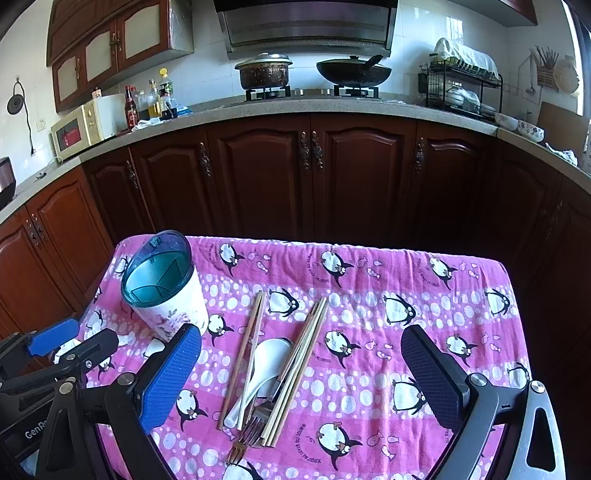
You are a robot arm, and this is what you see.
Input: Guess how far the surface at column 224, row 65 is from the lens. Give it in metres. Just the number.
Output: 1.125
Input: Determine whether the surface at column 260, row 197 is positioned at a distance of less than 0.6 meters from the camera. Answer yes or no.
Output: No.
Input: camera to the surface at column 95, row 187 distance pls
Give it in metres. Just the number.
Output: 0.980
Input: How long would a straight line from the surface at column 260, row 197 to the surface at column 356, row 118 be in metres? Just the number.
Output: 0.494
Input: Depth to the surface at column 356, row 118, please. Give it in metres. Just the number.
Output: 0.789
